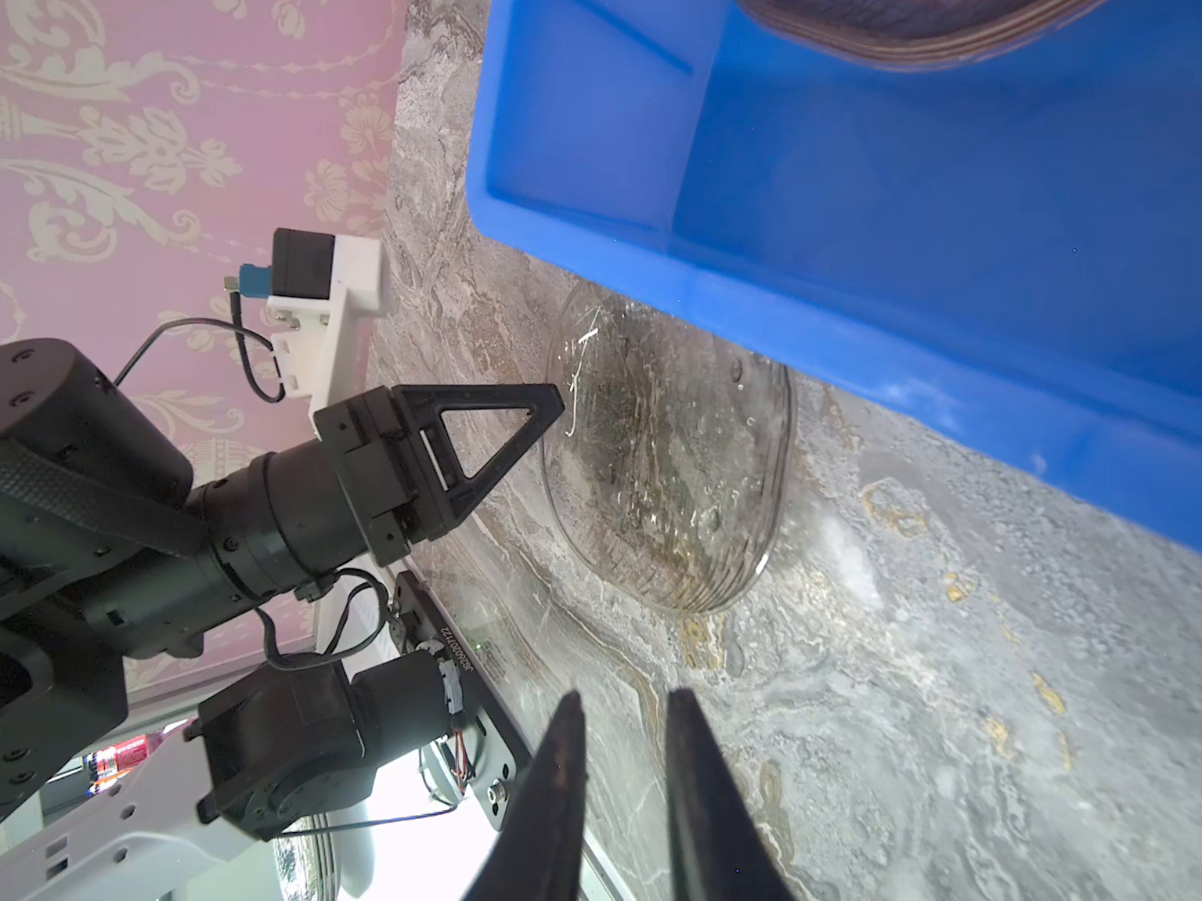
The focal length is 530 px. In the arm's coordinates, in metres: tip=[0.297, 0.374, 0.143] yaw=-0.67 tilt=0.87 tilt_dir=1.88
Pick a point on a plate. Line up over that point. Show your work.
Plate: pixel (669, 466)
Spot straight below the gripper: (878, 570)
Gap right in the picture: about -0.094 m
Gap up in the picture: about 0.027 m
Picture right, in the arm's axes = (cos(yaw), sin(yaw)) = (cos(-0.67), sin(-0.67)) = (0.784, -0.621)
Picture up, in the arm's axes = (-sin(yaw), cos(yaw)) = (0.621, 0.784)
Move = gap right * picture right + gap up * picture up = -0.094 * (0.784, -0.621) + 0.027 * (0.621, 0.784) = (-0.057, 0.080) m
Goal = tip + move = (0.297, 0.374) + (-0.057, 0.080) = (0.240, 0.454) m
Length of the move = sqrt((-0.057)^2 + 0.080^2) = 0.098 m
Already lined up (within 0.02 m)? 0.098 >= 0.02, so no
